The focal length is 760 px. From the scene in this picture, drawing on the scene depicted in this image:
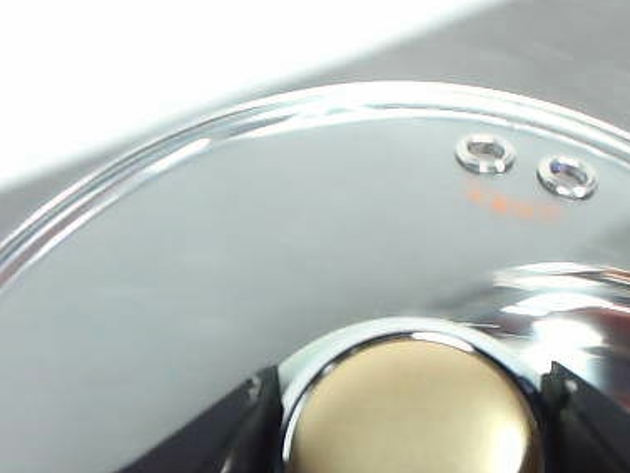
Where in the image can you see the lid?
[368,266]

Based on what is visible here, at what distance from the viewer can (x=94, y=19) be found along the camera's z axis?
687 millimetres

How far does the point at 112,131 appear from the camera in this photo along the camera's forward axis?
76.2 cm

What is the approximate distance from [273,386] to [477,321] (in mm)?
105

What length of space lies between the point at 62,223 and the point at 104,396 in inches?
2.08

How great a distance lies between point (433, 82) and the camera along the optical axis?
77.6 cm

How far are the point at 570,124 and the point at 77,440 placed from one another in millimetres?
206

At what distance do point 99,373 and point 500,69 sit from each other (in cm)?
63.8

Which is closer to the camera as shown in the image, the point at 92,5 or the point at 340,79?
the point at 92,5

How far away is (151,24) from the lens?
0.709 m

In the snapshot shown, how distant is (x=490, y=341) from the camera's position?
11.8 cm

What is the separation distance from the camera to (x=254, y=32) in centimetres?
75.3

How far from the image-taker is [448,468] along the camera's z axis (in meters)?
0.104

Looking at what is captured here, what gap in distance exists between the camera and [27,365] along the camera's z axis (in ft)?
0.775

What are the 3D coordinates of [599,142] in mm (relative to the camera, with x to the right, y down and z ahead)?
(109, -36, 282)

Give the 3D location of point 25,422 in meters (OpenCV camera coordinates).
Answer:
(-0.079, 0.051, 0.222)

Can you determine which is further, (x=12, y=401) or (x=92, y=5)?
(x=92, y=5)
